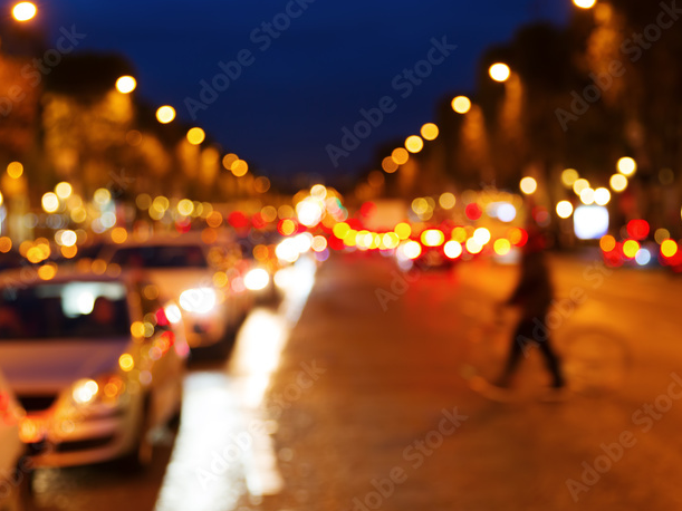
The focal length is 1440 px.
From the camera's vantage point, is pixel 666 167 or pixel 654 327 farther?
pixel 666 167

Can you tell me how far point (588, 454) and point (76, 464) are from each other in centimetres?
386

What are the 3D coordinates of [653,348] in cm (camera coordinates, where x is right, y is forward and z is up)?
(426, 1974, -127)

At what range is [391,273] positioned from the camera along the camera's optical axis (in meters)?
54.7

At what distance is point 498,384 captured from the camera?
15601 mm

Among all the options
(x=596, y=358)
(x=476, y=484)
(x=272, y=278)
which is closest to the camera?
(x=476, y=484)

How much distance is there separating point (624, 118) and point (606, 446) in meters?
54.4

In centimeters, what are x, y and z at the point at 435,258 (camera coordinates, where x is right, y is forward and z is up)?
(334, 5089, -10)

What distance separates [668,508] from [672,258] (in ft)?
131

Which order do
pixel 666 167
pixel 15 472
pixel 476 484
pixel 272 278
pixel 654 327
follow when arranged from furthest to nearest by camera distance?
pixel 666 167
pixel 272 278
pixel 654 327
pixel 476 484
pixel 15 472

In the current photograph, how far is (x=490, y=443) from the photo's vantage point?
11.8 meters

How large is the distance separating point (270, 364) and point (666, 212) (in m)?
58.2

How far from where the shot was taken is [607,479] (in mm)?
9967

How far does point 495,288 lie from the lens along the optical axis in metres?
39.6

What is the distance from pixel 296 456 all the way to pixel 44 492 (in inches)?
84.0

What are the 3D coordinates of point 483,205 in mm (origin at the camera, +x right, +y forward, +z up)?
(7641, 77398, 2654)

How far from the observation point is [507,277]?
4805 centimetres

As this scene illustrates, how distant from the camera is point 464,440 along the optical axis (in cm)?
1204

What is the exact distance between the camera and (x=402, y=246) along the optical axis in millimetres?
62670

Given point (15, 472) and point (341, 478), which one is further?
point (341, 478)

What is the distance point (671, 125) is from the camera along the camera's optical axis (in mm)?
55869

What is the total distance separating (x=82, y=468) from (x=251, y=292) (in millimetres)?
21207
